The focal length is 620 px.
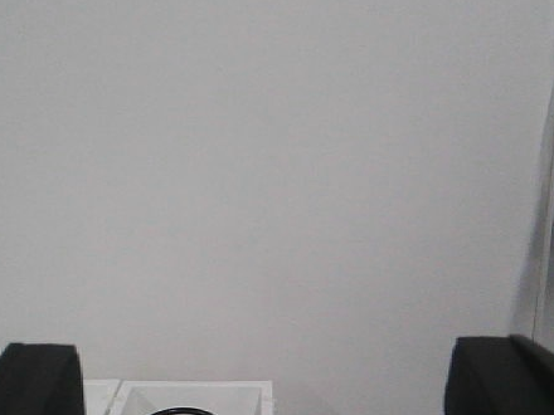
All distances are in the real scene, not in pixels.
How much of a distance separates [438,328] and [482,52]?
0.306 meters

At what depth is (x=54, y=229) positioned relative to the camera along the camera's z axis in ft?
2.237

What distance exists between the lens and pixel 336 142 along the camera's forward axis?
667 mm

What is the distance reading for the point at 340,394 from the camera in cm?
72.7

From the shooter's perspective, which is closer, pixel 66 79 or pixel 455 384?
pixel 455 384

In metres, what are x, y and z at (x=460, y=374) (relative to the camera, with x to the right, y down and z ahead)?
(0.031, 0.028, 0.105)

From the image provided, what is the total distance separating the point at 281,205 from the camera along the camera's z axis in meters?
0.680

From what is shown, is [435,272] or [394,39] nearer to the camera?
[394,39]

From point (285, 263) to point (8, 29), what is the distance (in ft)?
1.239

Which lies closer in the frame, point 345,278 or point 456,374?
point 456,374

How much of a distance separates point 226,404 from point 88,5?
432 millimetres

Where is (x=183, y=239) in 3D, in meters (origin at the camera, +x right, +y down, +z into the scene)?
(-0.104, 0.036, 0.686)

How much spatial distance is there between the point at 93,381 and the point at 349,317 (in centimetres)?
28.8

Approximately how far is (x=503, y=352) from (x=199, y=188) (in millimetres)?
584

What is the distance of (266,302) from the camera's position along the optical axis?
2.304 feet

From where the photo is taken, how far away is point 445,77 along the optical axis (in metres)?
0.655

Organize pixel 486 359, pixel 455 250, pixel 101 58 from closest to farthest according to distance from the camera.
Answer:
pixel 486 359 → pixel 101 58 → pixel 455 250

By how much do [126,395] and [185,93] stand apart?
1.036 feet

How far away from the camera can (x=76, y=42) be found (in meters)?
0.641

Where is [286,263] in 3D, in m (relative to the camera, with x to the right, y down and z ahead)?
(0.011, 0.063, 0.693)

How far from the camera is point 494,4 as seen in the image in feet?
2.100

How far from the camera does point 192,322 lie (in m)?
0.706

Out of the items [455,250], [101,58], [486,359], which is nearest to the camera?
[486,359]
